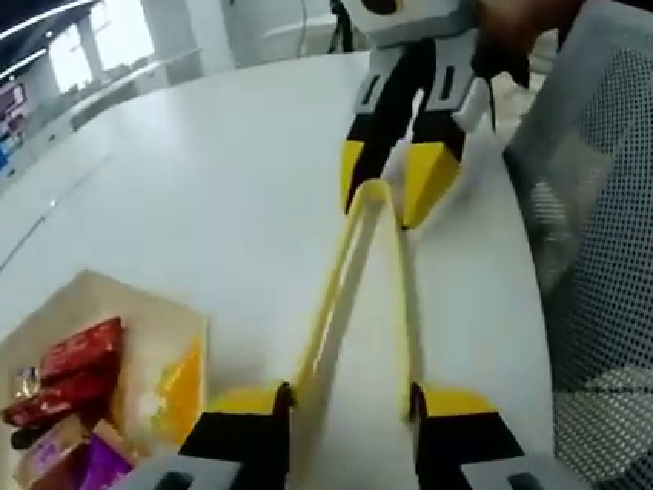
**Which is the closer of the two, the hexagonal tray near [77, 315] or the surface at [586, 374]?**
surface at [586, 374]

**Can you tell if the surface at [151, 390] is more than 17 cm away from the camera? Return a boolean.**
False

**What is the depth value of the surface at [507, 260] in centimetres? Roughly is fine. Just the number.**
16

**Where along the depth axis is the surface at [195, 33], counting from the camera in centimetres? Roughly is fine. Just the number.**
304

**Is the surface at [375, 427] more in the foreground than the surface at [323, 311]? Return a boolean.**
True

**Distance, the surface at [151, 390] to the hexagonal tray near [77, 315] in centimetres? Roughly is fine. Just the number.**
10

**the camera and the surface at [232, 246] less than 46 cm apart? Return a boolean.**
True

**What's the straight distance from the surface at [507, 260] over to the surface at [586, 374] in centimetres? Roughly is fine. Just the number.**
8

